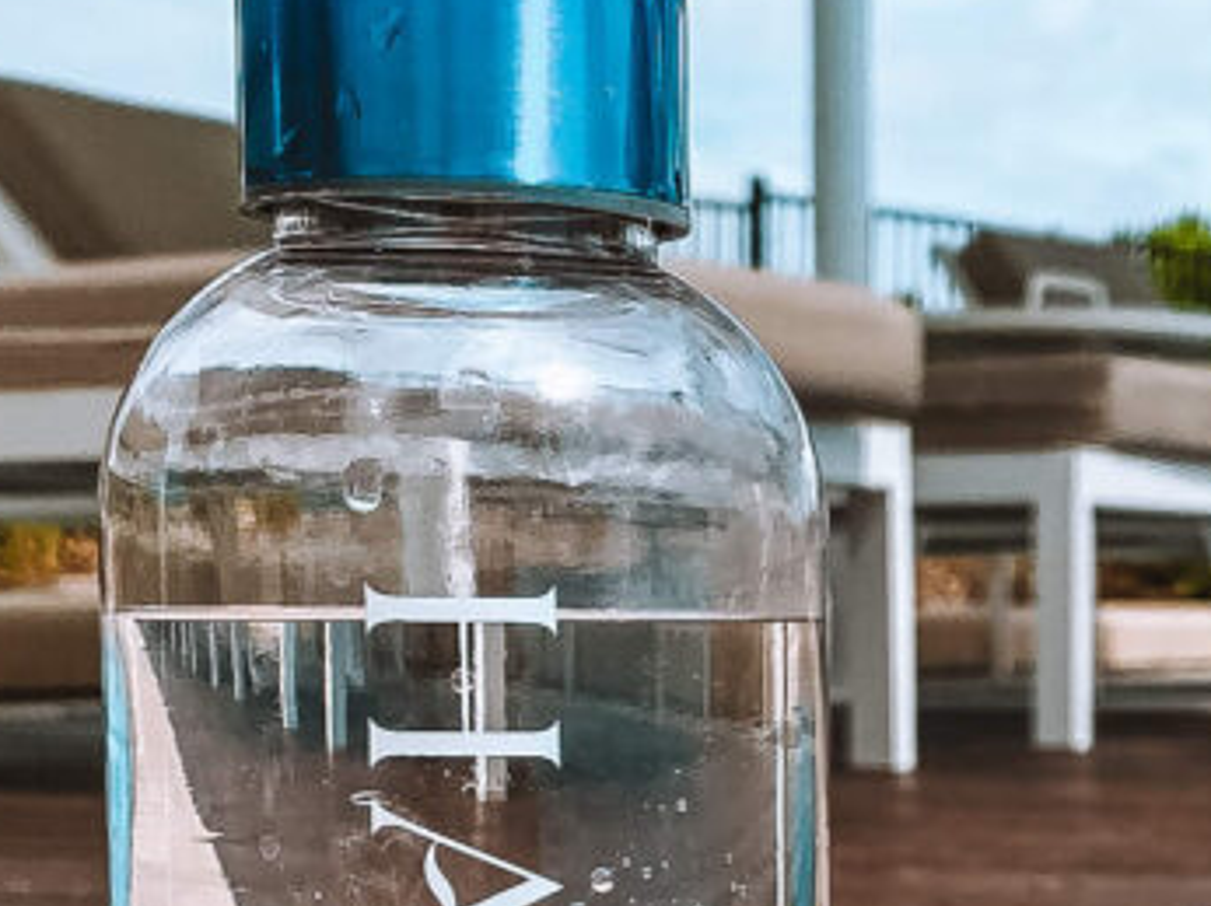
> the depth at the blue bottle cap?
It's about 40.7 cm away.
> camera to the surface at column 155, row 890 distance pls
About 44.2 cm from the camera.
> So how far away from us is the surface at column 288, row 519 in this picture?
The camera is 43.4 cm from the surface at column 288, row 519.
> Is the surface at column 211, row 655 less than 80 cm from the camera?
yes
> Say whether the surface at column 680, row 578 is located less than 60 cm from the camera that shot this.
yes
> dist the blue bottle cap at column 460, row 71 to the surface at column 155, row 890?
9.6 cm
